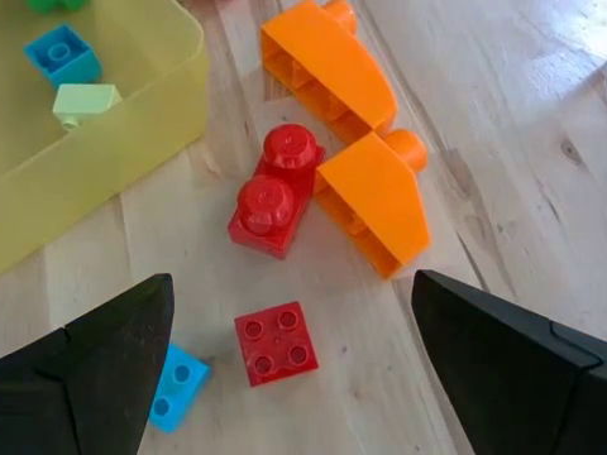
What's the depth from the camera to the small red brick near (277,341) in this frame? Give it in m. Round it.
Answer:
0.19 m
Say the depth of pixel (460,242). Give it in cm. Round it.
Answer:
23 cm
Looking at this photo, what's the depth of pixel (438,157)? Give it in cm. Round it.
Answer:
25 cm
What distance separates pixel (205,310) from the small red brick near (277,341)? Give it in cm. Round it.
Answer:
5 cm
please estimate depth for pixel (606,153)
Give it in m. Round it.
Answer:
0.25 m
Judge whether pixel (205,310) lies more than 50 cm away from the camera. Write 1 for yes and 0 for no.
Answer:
0
